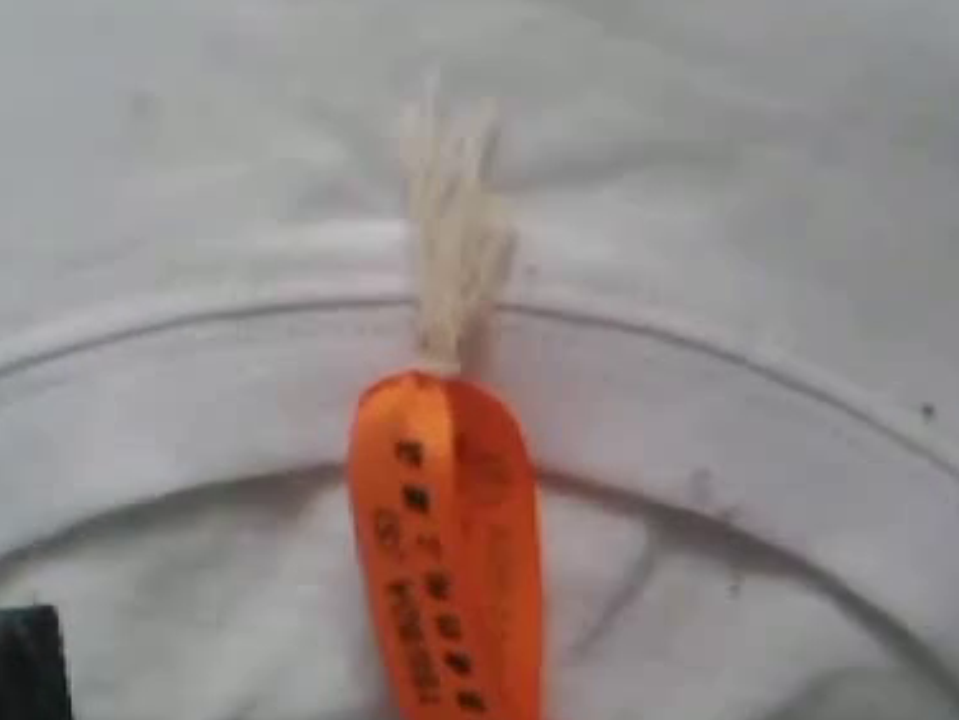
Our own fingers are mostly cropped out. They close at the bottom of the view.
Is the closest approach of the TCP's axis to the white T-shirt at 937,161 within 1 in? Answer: No.
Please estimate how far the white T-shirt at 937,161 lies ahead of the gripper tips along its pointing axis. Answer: Projected onto the approach axis, the distance from the fingertips to the white T-shirt at 937,161 comes to 39 mm.
